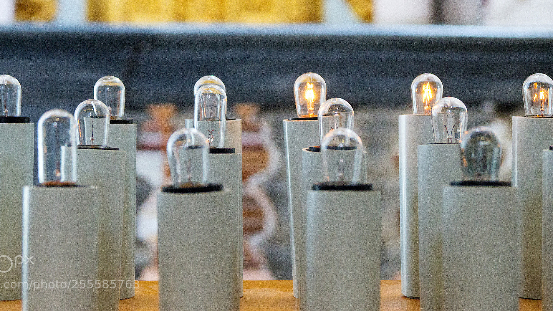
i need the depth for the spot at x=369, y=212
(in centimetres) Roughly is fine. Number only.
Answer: 54
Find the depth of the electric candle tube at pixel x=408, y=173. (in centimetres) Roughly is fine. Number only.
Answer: 66
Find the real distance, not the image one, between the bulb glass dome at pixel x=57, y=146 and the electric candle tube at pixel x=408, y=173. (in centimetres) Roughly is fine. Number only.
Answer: 22
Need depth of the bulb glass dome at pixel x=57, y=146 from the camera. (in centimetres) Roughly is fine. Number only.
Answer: 56
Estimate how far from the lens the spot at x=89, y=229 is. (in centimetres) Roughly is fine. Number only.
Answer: 55
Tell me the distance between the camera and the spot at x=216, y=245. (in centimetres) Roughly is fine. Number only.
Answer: 55
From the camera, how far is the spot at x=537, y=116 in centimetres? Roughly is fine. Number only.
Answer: 65
